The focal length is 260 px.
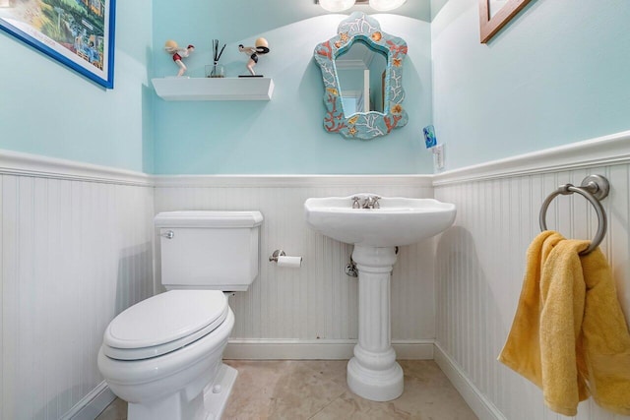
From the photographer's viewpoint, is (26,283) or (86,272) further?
(86,272)

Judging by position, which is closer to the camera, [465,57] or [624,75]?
[624,75]

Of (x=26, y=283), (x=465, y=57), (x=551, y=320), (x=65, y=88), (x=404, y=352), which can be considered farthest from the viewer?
(x=404, y=352)

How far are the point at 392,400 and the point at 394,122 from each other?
1.29 metres

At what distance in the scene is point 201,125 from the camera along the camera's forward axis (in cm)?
142

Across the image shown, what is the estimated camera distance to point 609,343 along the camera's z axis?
0.52m

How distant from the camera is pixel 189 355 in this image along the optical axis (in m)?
0.73

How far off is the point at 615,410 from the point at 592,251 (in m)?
0.31

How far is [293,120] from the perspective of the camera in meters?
1.42

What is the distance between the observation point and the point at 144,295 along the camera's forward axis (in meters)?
1.34

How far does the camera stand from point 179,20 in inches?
55.7

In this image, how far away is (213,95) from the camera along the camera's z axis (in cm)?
135

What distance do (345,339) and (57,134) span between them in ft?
4.88

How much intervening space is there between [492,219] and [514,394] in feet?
1.83

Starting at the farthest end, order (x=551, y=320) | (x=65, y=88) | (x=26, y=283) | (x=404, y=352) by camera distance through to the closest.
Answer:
(x=404, y=352)
(x=65, y=88)
(x=26, y=283)
(x=551, y=320)

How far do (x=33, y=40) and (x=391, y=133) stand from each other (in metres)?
1.41

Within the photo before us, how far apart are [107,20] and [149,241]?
100 cm

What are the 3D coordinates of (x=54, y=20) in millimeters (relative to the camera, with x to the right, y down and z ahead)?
(-867, -633, 879)

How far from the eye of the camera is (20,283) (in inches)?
30.4

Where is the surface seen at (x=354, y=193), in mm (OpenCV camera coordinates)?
(209, -88, 1383)

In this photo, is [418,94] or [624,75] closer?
[624,75]

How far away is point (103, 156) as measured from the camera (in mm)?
1094

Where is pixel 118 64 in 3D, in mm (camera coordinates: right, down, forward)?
(-883, -655, 1188)
